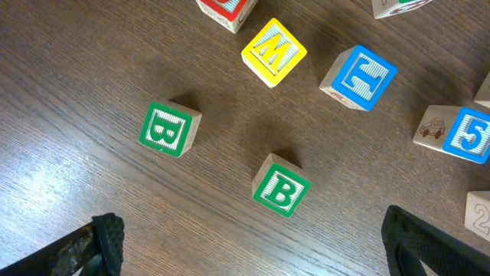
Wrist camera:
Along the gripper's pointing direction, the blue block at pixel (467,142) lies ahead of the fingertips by 6.9 cm.
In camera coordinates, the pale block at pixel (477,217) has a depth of 18.6 cm.
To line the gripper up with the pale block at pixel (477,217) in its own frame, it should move 17.6 cm right and 6.3 cm down.
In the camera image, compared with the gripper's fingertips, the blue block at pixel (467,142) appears higher.
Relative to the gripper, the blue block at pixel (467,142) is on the right.
